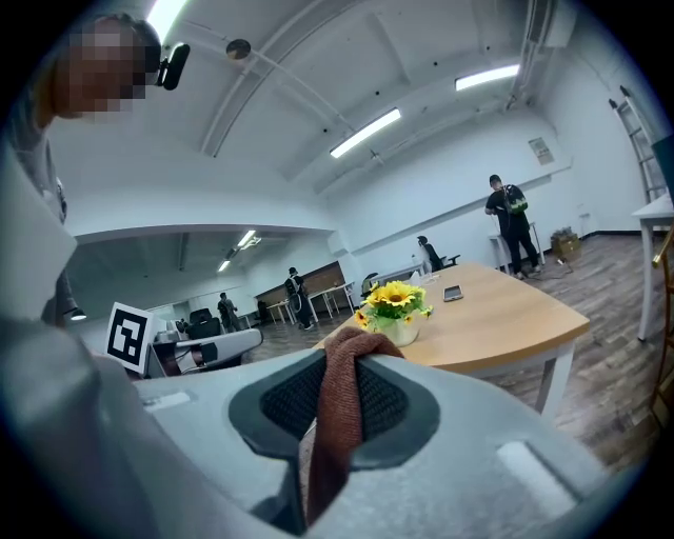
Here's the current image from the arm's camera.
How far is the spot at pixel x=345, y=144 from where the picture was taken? 6.6 feet
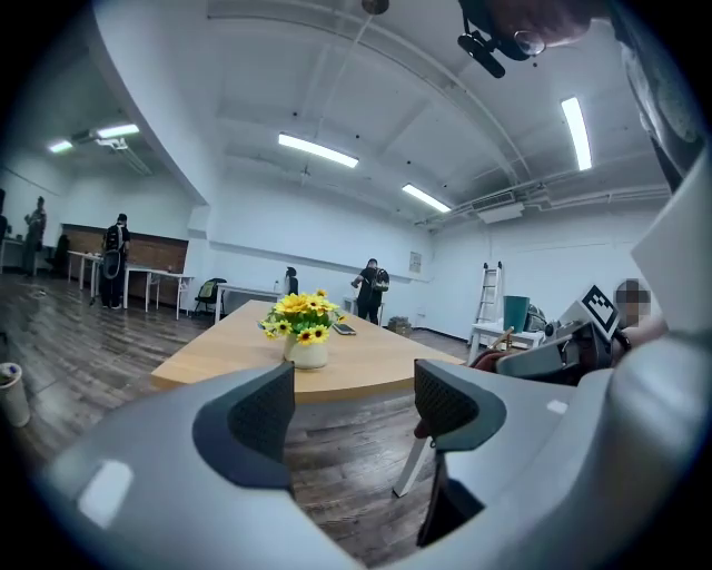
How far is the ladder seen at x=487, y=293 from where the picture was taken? 10.5 feet
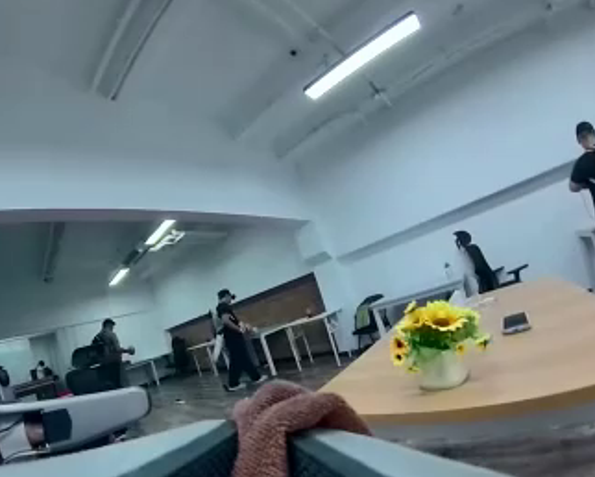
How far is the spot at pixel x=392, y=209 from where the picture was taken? 12.0 feet
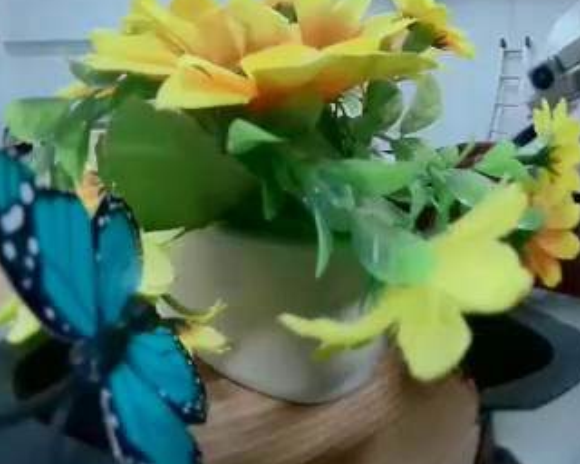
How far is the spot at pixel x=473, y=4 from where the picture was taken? 8.1 feet
